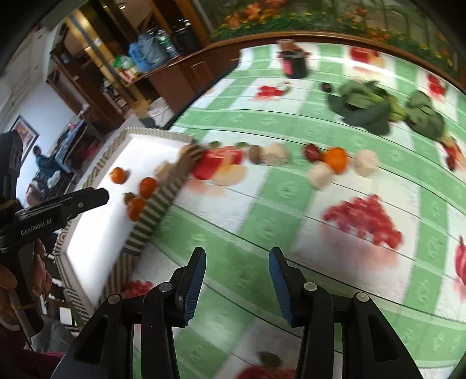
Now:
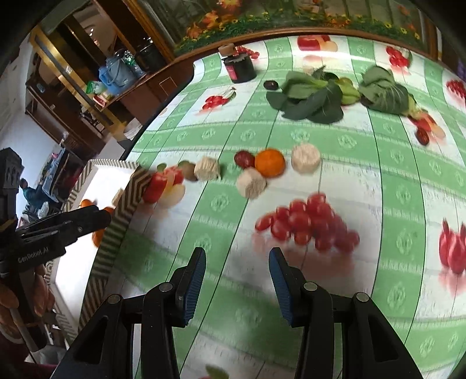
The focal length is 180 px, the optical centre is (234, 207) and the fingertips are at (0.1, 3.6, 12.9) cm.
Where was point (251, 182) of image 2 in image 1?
[323, 175]
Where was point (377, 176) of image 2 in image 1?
[418, 189]
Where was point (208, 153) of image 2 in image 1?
[271, 139]
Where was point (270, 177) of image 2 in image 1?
[336, 173]
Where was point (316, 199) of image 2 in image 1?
[373, 200]
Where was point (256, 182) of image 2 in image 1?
[326, 176]
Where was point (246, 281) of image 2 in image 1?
[311, 265]
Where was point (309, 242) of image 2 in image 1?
[366, 235]
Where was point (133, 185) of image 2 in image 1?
[186, 158]
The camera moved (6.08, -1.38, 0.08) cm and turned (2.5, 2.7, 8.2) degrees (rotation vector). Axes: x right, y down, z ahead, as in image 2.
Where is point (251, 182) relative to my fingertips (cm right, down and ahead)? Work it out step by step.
Match in image 1: (323, 175)
Lens distortion: too large to triangulate
Depth by eye ≈ 16.7 cm
Right of the camera = (x − centre x) × depth / focal length = (251 − 234) × 16.7 / 180 = 1.6 cm
Down from the camera = (y − centre y) × depth / focal length = (182 − 207) × 16.7 / 180 = -2.3 cm
From the fingertips = (right, down, depth) − fingertips = (1.6, -2.3, 16.7) − (0.1, 3.6, 12.9) = (1.5, -5.9, 3.8) cm
Would the fingertips close on that exact spot? no
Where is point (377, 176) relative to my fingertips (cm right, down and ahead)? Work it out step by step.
Match in image 1: (418, 189)
Lens distortion: too large to triangulate
Depth by eye ≈ 14.0 cm
Right of the camera ≈ 14.8 cm
Down from the camera ≈ -3.2 cm
From the fingertips = (right, down, depth) − fingertips = (14.8, -3.2, 14.0) − (0.1, 3.6, 12.9) = (14.7, -6.8, 1.1) cm
Would the fingertips close on that exact spot? no
